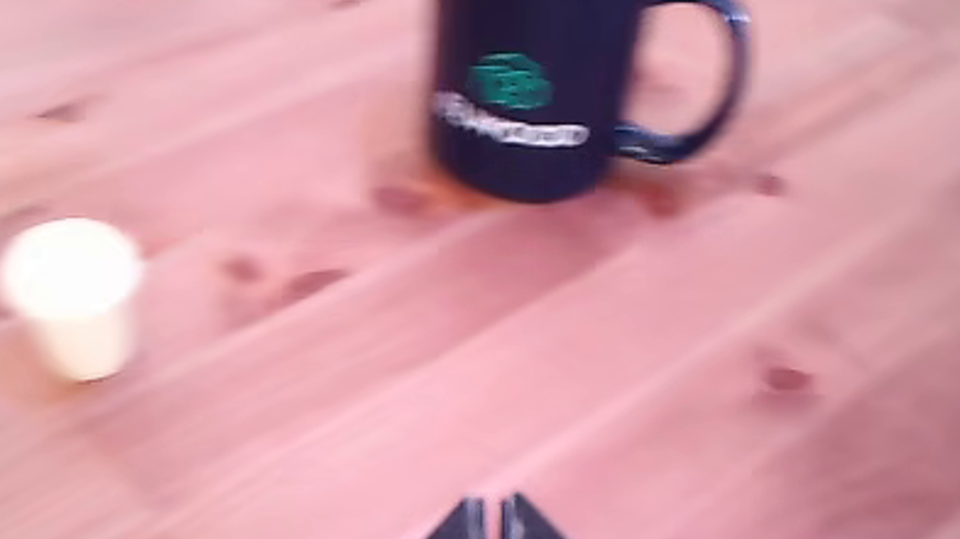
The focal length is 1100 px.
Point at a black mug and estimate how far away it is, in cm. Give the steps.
Location: (513, 13)
Edges: (438, 27), (748, 44)
Size in pixels = sqrt((748 - 438)^2 + (44 - 27)^2) = 310 px
True size ≈ 11.1 cm
Depth = focal length * true size / size in pixels = 1100 * 11.1 / 310 = 39.4 cm
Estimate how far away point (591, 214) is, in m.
0.424
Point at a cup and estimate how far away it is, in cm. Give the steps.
Location: (64, 275)
Edges: (35, 228), (128, 354)
Size in pixels = sqrt((128 - 35)^2 + (354 - 228)^2) = 157 px
True size ≈ 4.8 cm
Depth = focal length * true size / size in pixels = 1100 * 4.8 / 157 = 33.6 cm
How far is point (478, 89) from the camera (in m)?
0.395
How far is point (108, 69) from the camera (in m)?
0.459
